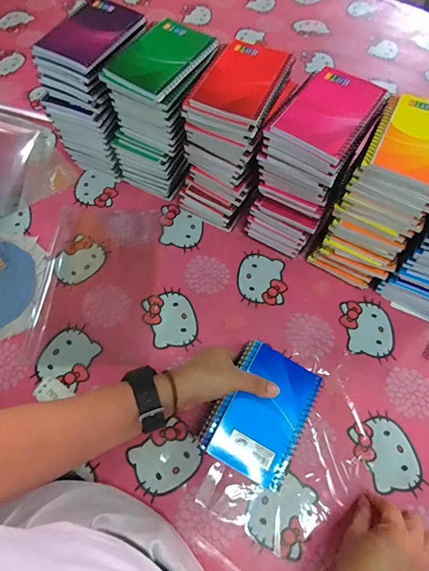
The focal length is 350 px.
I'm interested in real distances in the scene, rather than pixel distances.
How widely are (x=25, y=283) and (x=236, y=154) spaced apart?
346 mm

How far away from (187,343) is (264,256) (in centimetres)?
18.0

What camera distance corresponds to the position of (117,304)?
1.638ft

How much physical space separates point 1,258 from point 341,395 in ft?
1.698

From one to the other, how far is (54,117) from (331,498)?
2.016ft

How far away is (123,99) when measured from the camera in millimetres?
438

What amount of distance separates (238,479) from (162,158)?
43.2 cm

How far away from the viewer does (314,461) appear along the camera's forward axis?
1.378 feet

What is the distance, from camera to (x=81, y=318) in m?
0.489

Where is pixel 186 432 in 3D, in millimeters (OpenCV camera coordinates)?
(-35, 180, 428)

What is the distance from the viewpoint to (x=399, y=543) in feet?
1.061

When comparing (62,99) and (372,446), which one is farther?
(62,99)

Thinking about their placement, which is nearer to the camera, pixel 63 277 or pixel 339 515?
pixel 339 515

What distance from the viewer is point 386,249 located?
44.4 cm

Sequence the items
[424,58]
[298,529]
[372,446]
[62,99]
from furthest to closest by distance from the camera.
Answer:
1. [424,58]
2. [62,99]
3. [372,446]
4. [298,529]

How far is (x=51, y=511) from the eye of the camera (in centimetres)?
32.5

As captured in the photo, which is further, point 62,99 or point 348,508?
point 62,99

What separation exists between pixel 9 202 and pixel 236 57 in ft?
1.349

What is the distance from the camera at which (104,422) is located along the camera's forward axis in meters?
0.321

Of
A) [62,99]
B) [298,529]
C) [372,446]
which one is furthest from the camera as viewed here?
[62,99]

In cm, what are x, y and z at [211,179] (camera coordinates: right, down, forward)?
(-0.5, -15.2, 50.0)

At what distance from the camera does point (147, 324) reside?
489 millimetres

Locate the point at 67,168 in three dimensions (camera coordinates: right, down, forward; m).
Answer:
(-0.282, -0.224, 0.667)
